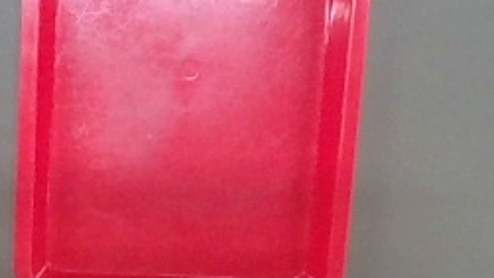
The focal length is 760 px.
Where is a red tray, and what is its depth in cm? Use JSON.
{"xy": [195, 18], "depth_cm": 60.6}
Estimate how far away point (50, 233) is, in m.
0.63
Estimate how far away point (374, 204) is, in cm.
63.3
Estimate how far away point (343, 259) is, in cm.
60.4
